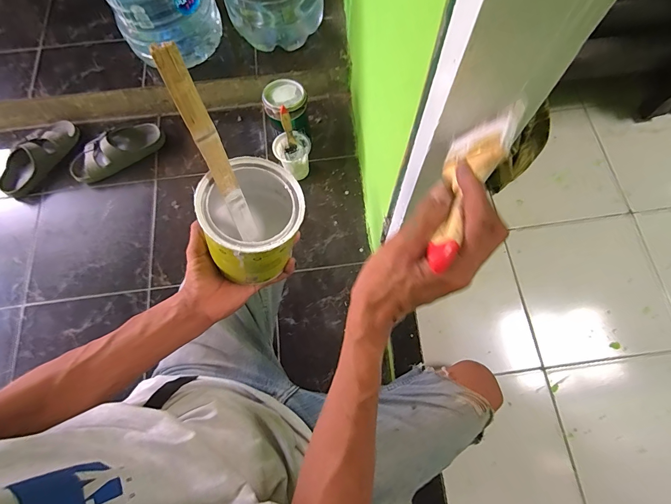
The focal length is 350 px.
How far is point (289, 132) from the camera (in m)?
0.819
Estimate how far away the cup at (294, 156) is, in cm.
89.4
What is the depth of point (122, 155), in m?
0.911
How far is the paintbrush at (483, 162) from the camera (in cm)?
28.4
